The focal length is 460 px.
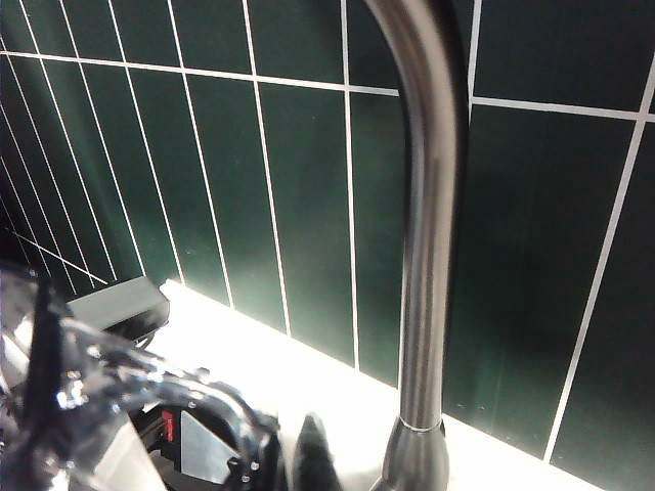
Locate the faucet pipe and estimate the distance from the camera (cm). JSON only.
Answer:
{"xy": [426, 224], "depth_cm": 18.7}

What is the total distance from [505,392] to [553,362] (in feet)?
0.152

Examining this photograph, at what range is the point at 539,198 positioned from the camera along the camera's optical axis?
0.804 feet

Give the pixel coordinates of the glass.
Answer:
[92,398]

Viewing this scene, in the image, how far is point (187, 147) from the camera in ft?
1.328

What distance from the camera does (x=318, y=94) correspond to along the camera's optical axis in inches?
11.75

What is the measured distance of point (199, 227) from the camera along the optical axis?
1.482 feet

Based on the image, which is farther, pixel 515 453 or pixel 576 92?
pixel 515 453

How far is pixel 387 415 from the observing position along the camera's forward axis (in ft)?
1.250

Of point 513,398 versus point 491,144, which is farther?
point 513,398

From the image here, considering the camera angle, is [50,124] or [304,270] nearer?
[304,270]

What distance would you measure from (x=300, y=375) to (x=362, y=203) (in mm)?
195

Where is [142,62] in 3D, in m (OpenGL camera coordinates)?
(-0.159, 0.151, -0.389)

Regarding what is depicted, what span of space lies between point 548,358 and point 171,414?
230 millimetres

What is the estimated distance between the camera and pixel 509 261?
27.2cm

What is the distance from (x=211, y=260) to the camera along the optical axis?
0.464 m

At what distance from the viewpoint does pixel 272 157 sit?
1.143 feet

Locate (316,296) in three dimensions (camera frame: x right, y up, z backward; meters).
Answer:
(-0.014, -0.044, -0.391)

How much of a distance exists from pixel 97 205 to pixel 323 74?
0.391 m
